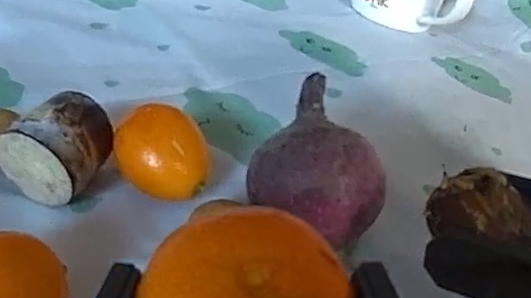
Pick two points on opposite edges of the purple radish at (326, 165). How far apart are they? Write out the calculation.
Actual span ≈ 4.6 cm
Endpoints: (277, 132), (383, 204)
Span in pixels = √((383 - 277)² + (204 - 132)²) = 128 px
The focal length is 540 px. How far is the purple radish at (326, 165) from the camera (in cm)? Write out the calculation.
Depth = focal length · actual span / span in pixels = 540 · 4.6 / 128 = 19.4 cm
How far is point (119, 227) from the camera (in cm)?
19.6
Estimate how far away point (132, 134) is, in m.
0.20
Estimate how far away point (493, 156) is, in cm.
28.5
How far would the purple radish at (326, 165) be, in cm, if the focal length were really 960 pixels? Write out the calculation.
Depth = focal length · actual span / span in pixels = 960 · 4.6 / 128 = 34.5 cm
